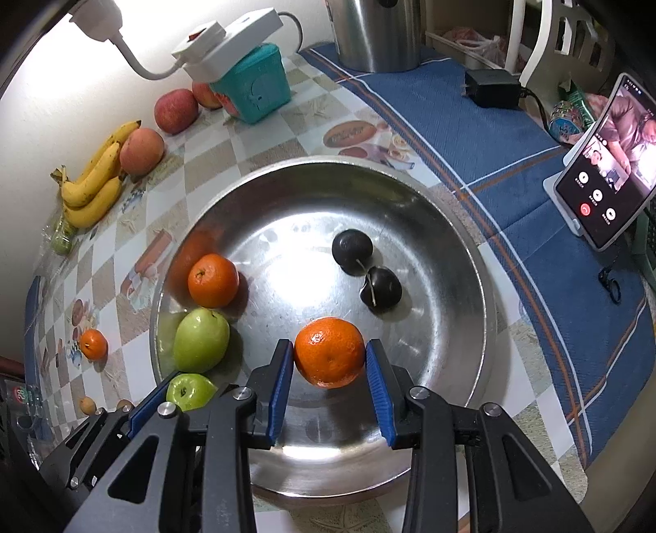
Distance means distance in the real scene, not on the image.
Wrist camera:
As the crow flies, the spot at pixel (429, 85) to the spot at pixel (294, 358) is 34.2 centimeters.
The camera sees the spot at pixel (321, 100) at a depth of 24.3 centimeters.
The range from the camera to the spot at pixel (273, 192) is 18.7 centimeters.
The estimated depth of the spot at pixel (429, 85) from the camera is 22.7 centimeters.
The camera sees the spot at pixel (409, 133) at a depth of 20.5 centimeters.
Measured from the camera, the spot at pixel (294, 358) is 12.3 centimeters away.
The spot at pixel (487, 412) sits 6.4 centimeters from the camera.
